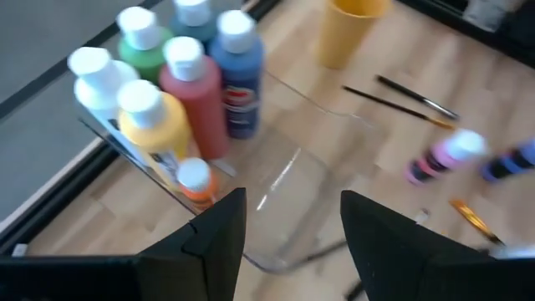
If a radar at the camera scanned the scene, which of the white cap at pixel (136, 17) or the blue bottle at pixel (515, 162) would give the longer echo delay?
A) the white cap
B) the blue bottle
B
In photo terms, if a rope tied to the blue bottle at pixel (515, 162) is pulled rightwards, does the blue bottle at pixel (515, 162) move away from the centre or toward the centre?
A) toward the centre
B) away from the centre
B
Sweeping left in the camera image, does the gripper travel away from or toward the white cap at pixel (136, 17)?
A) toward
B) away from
A
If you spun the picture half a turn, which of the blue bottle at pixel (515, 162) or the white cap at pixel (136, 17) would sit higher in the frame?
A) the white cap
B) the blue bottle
B
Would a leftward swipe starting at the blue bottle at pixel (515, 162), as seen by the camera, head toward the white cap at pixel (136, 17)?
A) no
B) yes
B
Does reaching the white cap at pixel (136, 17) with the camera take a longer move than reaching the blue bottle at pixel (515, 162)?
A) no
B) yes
A
